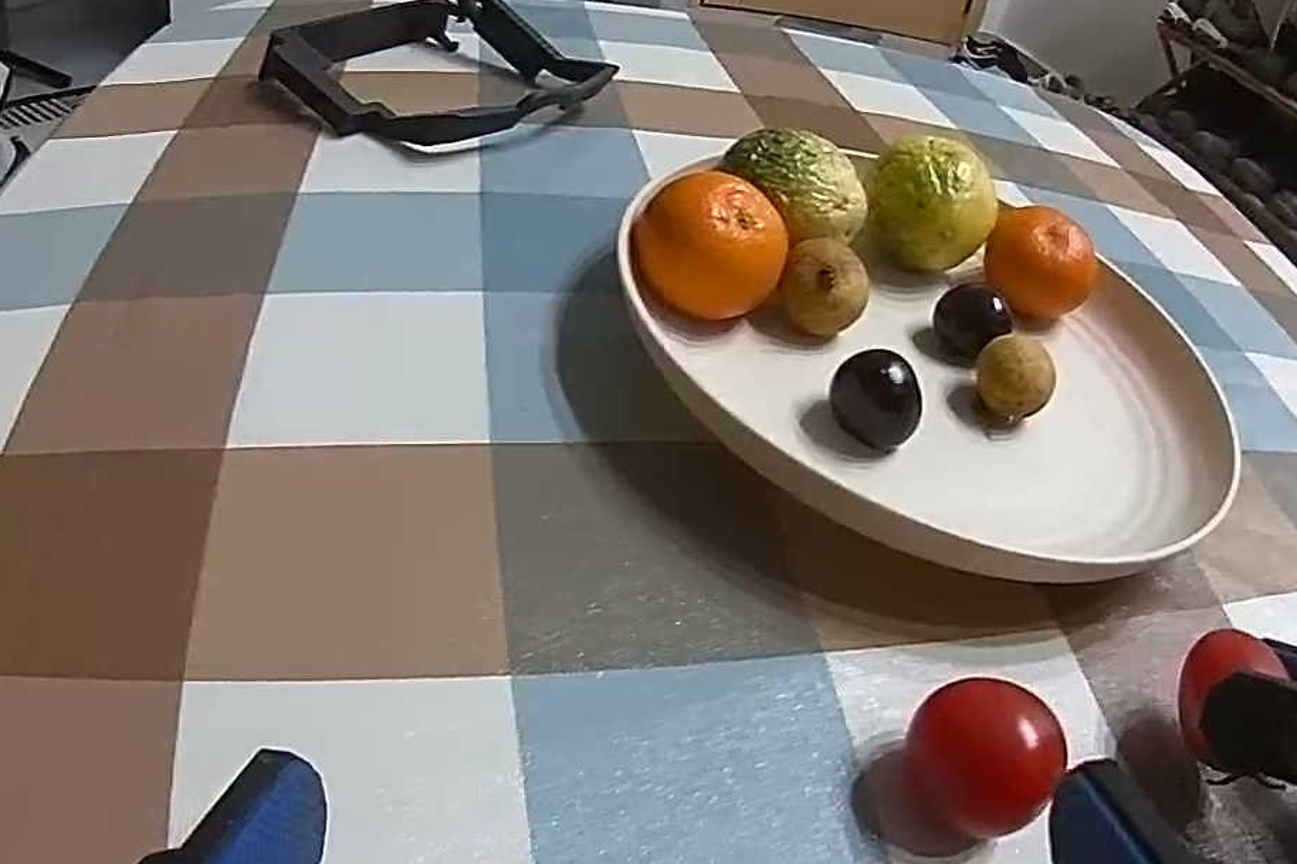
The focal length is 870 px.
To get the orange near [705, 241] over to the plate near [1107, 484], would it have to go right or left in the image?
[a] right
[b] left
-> a
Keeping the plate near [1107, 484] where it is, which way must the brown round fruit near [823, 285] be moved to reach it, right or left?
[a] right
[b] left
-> a
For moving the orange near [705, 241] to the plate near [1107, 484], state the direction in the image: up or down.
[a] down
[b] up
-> a
